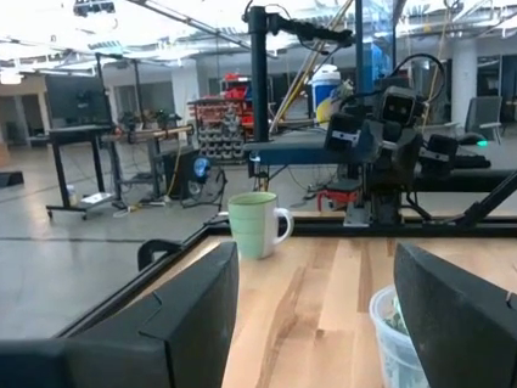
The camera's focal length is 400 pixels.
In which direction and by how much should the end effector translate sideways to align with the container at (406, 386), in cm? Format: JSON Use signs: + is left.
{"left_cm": -8.8}
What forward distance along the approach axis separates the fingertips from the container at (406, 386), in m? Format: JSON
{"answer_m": 0.142}
